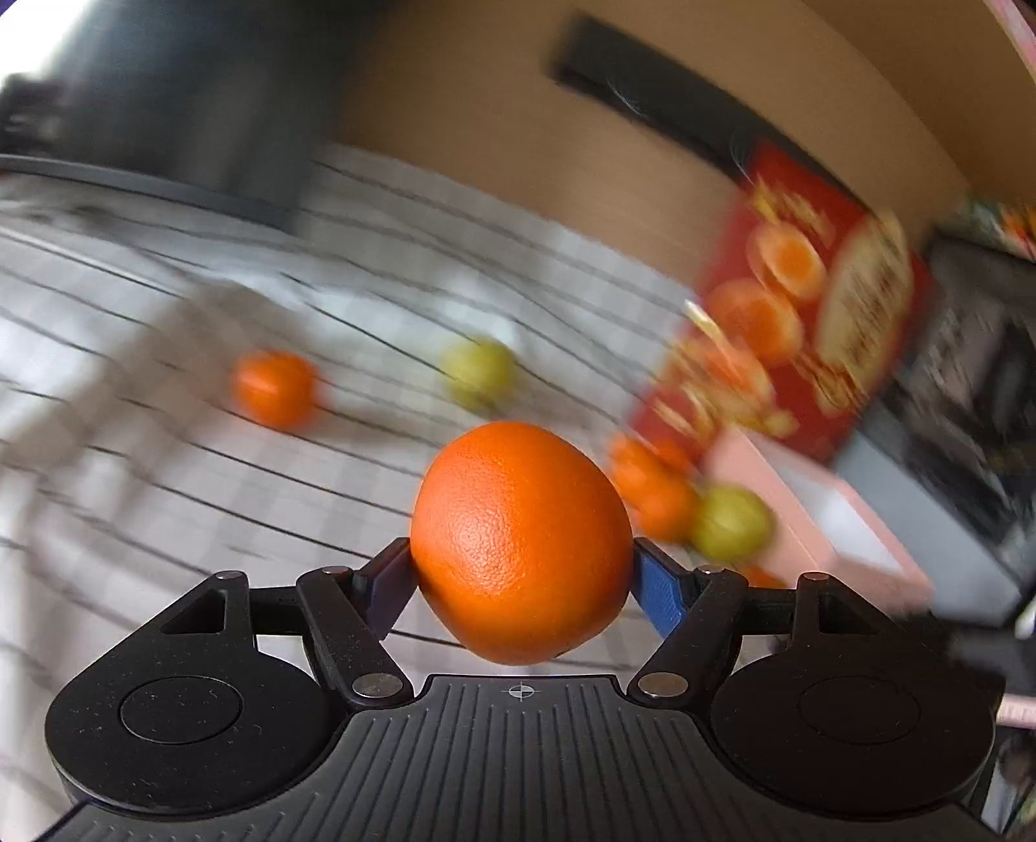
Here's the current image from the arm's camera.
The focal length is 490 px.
Measured across, the big orange at x=519, y=530 comes to 0.057 meters.
The depth at the big orange at x=519, y=530 is 0.112 meters.
